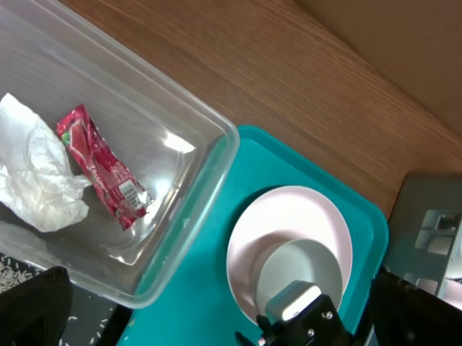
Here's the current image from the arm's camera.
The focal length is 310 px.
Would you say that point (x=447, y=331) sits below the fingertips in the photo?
Yes.
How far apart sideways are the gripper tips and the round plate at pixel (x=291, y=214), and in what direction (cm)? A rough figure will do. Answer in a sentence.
The side offset from the fingertips to the round plate at pixel (x=291, y=214) works out to 9 cm right.
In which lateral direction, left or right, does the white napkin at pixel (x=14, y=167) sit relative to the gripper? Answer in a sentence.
The white napkin at pixel (x=14, y=167) is positioned to the gripper's left.
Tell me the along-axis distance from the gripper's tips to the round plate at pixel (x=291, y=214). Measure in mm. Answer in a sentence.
Only counting the approach direction, the round plate at pixel (x=291, y=214) is forward of the fingertip plane by 282 mm.
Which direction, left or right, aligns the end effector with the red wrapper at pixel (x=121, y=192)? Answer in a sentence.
In the photo, the red wrapper at pixel (x=121, y=192) is found to the left of the gripper.
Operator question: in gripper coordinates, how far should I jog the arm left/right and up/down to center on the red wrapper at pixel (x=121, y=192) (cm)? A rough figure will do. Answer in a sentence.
To line the gripper up with the red wrapper at pixel (x=121, y=192) in its own frame, it should move 10 cm left and 9 cm down.
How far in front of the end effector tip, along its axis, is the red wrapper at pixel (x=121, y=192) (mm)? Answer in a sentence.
Measured along the approach axis, the fingertips are short of the red wrapper at pixel (x=121, y=192) by 209 mm.
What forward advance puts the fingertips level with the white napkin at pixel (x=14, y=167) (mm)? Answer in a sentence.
The gripper's remaining advance to be level with the white napkin at pixel (x=14, y=167) is 187 mm.
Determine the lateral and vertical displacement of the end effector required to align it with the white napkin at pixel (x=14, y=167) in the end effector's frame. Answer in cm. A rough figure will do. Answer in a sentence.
The sideways and vertical offset from the gripper's axis to the white napkin at pixel (x=14, y=167) is 19 cm left and 5 cm down.
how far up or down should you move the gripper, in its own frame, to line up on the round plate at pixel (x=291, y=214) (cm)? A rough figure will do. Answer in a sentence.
The gripper's vertical error to the round plate at pixel (x=291, y=214), expressed in its own frame, is 16 cm down.
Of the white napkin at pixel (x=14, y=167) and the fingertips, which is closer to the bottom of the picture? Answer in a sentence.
The fingertips are nearer the bottom of the picture than the white napkin at pixel (x=14, y=167).
